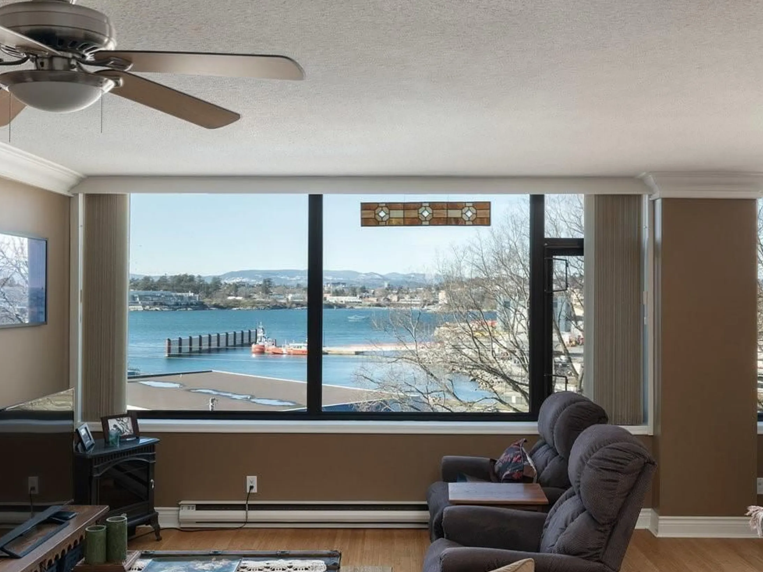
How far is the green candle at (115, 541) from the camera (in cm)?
375.8
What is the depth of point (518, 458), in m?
5.098
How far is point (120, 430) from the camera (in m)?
5.594
